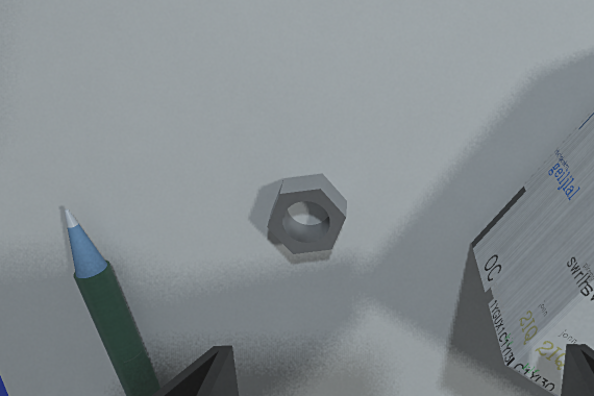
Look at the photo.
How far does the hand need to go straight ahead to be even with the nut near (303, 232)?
5.0 centimetres
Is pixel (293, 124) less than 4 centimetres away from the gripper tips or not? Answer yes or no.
no
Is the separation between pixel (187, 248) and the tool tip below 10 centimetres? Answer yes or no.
yes
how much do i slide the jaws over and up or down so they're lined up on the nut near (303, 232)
left: 2.2 centimetres / up: 0.3 centimetres
